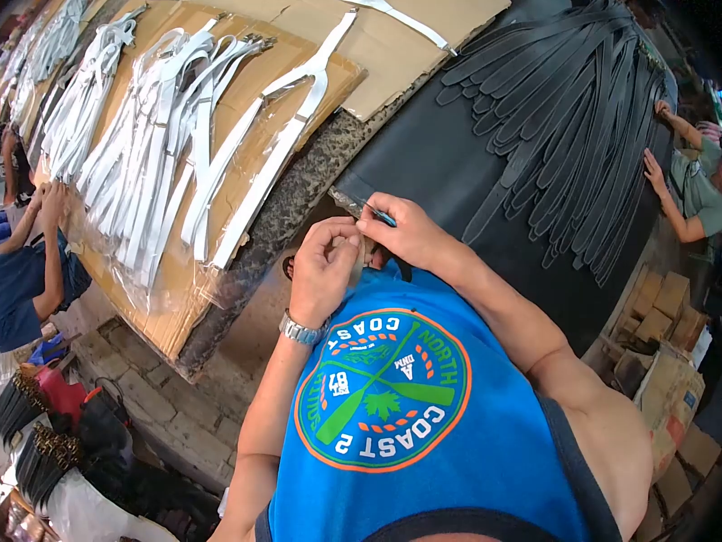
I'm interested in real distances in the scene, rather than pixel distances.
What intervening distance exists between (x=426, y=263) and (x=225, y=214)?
38.1cm

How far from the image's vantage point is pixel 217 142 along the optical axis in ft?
1.452

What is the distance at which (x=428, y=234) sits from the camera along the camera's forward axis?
308mm

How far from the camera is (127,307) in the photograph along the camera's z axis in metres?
0.514

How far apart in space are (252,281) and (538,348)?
51.9cm

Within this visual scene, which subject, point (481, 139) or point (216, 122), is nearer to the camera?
point (216, 122)

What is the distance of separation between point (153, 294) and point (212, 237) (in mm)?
228

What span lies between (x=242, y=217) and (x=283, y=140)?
0.515 feet

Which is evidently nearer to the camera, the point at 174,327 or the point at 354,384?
the point at 354,384

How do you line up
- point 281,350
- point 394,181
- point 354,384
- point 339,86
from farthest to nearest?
point 394,181
point 339,86
point 281,350
point 354,384

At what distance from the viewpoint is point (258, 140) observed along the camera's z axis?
436 mm

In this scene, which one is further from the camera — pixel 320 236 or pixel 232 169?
pixel 232 169

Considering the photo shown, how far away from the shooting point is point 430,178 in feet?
1.671

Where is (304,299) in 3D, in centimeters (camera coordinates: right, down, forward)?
(-6.4, 3.3, 31.1)

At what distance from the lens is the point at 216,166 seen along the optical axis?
442 millimetres

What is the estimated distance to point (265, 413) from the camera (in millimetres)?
302

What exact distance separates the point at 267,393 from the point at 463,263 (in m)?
0.284

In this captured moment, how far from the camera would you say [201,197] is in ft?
1.497

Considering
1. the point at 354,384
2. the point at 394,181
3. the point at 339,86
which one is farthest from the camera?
the point at 394,181

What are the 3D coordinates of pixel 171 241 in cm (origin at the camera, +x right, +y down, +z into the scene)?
(-39.6, -6.7, 48.2)

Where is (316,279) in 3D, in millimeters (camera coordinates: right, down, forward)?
(-50, 10, 312)

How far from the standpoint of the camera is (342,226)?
0.343 meters

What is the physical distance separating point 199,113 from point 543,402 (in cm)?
65.4
